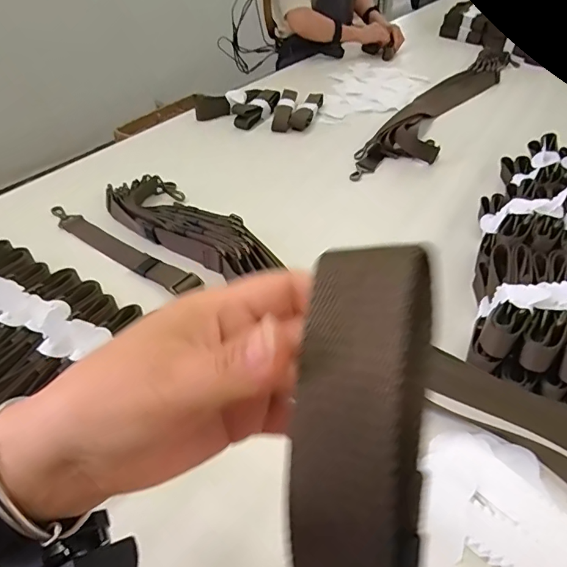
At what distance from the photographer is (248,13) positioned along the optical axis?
1.577 m

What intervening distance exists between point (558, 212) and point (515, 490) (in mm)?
411

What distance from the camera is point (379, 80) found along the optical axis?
1.290m

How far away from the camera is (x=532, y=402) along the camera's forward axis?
464 mm

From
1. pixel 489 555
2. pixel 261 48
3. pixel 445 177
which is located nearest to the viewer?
pixel 489 555

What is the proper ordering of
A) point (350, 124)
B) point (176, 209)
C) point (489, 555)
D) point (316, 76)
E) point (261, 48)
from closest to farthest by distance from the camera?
point (489, 555) → point (176, 209) → point (350, 124) → point (316, 76) → point (261, 48)

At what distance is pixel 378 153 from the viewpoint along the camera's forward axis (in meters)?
0.931

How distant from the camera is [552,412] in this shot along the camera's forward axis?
457 millimetres

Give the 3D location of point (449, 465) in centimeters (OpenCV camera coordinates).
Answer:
(15.9, 17.4, 42.5)

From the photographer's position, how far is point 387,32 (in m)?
1.505

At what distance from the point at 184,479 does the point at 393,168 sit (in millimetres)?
723

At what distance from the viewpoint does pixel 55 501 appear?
0.582 ft

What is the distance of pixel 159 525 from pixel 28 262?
0.407 meters

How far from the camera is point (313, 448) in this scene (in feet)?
0.447

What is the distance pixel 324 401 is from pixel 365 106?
116.0 cm

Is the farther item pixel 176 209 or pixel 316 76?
pixel 316 76

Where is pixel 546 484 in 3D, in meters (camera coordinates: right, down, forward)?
(0.240, 0.183, 0.406)

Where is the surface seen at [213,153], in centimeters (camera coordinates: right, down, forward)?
(-15.9, -29.6, 100.7)

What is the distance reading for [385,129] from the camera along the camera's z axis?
3.169 feet

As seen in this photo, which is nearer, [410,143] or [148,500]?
[148,500]

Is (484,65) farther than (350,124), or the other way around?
(484,65)

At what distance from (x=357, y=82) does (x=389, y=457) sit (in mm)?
1315

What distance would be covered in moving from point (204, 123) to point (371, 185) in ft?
1.504
